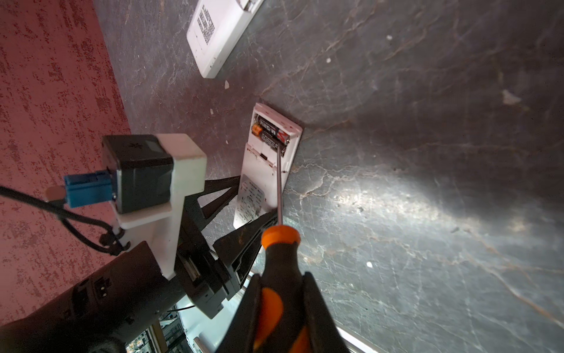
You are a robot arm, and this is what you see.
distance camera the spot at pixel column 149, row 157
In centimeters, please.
10.0 cm.

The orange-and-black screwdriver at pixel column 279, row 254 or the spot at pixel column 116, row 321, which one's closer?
The orange-and-black screwdriver at pixel column 279, row 254.

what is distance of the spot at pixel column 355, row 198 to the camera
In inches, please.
6.0 in.

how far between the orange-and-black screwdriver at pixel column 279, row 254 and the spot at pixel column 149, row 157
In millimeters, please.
78 mm.

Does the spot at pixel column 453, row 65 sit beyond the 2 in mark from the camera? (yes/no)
Yes.

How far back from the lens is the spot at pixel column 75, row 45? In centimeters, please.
52.7 cm.

